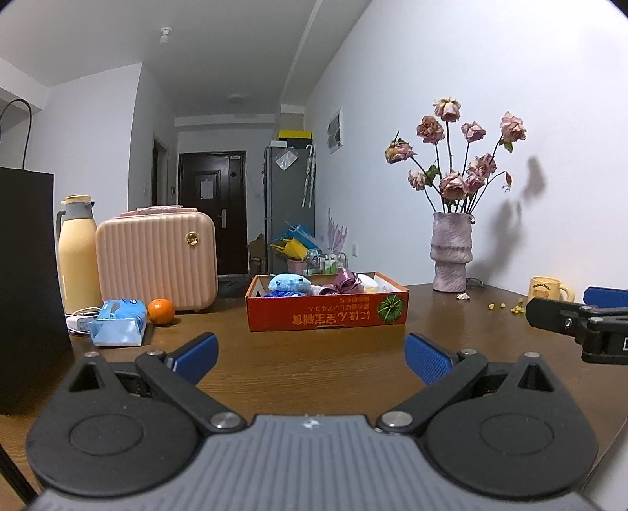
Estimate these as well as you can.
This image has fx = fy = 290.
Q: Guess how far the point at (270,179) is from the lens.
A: approx. 3.155 metres
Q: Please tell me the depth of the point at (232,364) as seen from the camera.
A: approx. 0.424 metres
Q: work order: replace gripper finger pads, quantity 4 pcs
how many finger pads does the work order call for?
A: 4 pcs
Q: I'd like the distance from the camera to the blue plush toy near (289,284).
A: approx. 0.620 metres
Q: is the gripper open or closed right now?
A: it's open
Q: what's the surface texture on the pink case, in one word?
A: ribbed
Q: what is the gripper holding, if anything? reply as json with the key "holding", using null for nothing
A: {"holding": null}
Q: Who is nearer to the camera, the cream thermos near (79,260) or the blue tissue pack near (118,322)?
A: the blue tissue pack
